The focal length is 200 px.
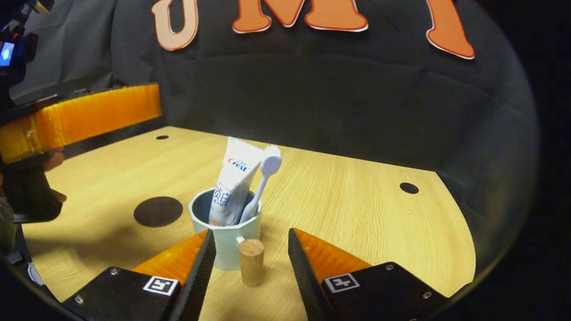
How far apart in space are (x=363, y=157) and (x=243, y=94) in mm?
439

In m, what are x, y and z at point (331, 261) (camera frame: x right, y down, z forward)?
(0.031, 0.068, 0.100)

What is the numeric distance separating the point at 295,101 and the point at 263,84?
11.3 centimetres

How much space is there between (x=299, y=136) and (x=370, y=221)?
373 mm

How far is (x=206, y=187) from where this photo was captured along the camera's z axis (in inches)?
15.54

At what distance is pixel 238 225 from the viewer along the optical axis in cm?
17.8

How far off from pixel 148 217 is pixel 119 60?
84.2 cm

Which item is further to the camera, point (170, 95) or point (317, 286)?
point (170, 95)

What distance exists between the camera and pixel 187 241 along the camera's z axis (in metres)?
0.11

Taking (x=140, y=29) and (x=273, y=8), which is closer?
(x=273, y=8)

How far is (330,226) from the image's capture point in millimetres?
311

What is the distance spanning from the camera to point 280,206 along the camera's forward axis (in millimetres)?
363

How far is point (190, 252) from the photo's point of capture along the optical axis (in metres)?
0.10

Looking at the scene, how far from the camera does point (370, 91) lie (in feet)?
1.49

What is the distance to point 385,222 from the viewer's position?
1.026 ft

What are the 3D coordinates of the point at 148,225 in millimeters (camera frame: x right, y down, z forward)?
(-228, 136, 257)

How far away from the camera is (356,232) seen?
293 millimetres

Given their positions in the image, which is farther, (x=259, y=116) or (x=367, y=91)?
(x=259, y=116)

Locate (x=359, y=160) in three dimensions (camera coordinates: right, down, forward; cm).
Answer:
(23.3, 0.2, 58.0)

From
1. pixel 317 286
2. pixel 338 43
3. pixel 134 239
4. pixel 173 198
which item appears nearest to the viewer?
pixel 317 286

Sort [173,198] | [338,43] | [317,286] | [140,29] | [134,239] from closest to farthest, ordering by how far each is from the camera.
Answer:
[317,286], [134,239], [173,198], [338,43], [140,29]

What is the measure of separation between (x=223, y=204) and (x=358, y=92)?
0.47 meters

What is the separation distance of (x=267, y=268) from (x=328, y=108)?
1.528 ft
